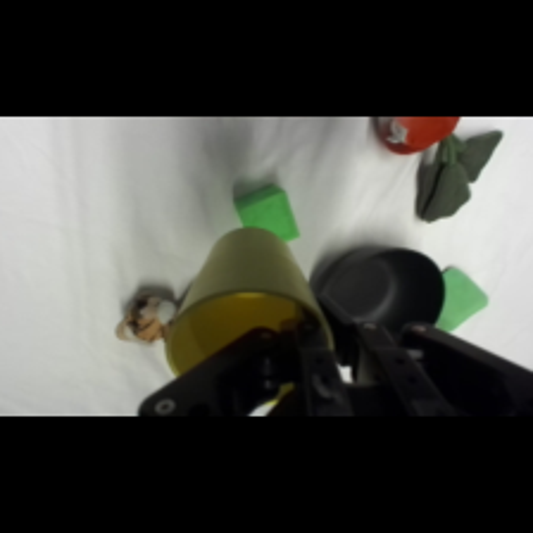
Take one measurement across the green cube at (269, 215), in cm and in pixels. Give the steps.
True size ≈ 5.2 cm
Endpoints: (244, 224), (289, 209)
Size in pixels = √((289 − 244)² + (224 − 209)²) = 47 px
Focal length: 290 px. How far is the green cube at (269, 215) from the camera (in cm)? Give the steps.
Depth = focal length × true size / size in pixels = 290 × 5.2 / 47 = 32.1 cm
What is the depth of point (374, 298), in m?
0.439
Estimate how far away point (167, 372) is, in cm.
42.6
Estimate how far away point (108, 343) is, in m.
0.391
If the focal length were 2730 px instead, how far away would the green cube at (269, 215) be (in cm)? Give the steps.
Depth = focal length × true size / size in pixels = 2730 × 5.2 / 47 = 302.0 cm
